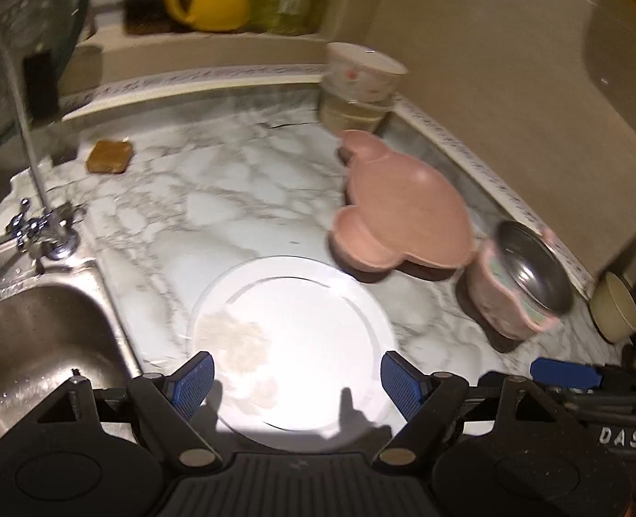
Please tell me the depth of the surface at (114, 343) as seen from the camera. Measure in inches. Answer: 9.3
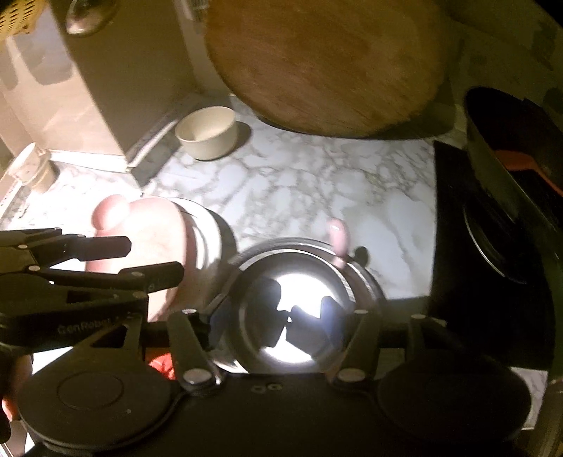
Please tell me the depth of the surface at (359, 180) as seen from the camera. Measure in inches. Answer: 15.9
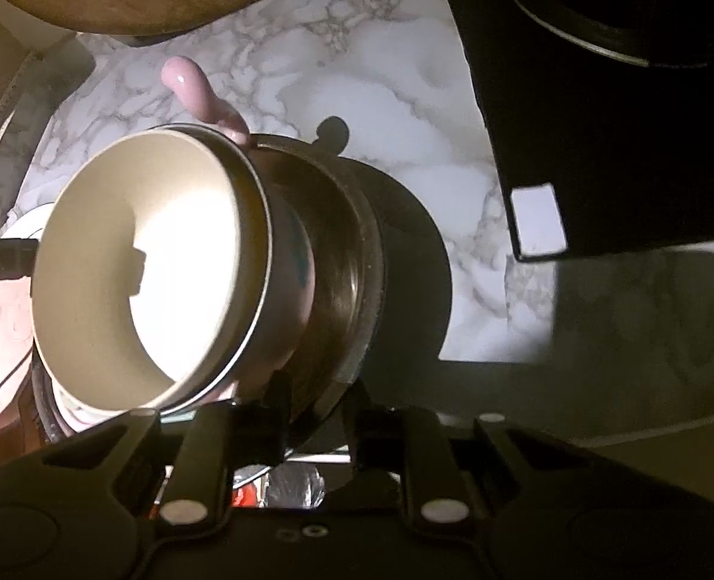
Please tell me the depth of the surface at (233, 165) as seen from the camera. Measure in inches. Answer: 5.4
